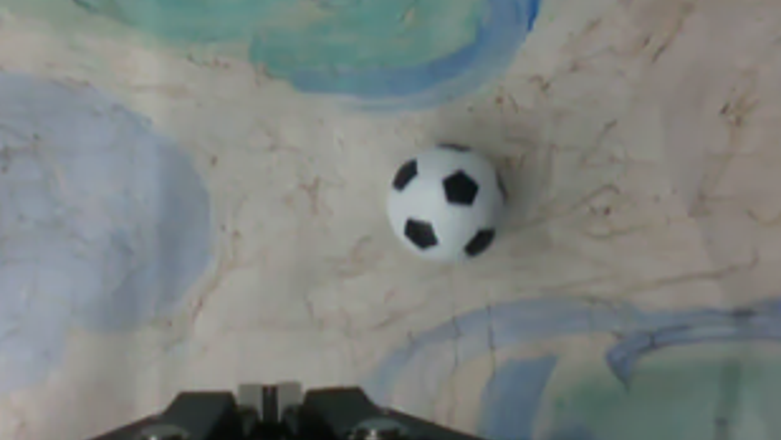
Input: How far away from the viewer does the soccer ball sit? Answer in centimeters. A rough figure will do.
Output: I'd estimate 32 cm.
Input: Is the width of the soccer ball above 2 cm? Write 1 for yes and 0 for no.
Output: 1
